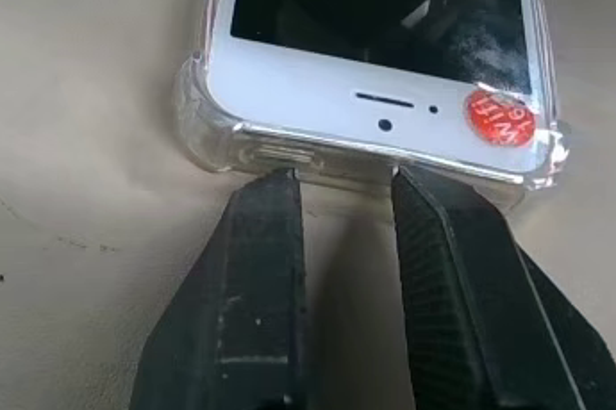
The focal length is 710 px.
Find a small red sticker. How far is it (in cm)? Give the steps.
Location: (500, 114)
Edges: (467, 108), (534, 132)
Span in the image = √((534 - 467)² + (132 - 108)²) = 71 px
True span ≈ 1.1 cm
Depth = focal length × true span / span in the image = 710 × 1.1 / 71 = 11.0 cm
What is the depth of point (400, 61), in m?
0.109
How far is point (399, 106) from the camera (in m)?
0.104
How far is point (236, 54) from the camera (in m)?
0.102
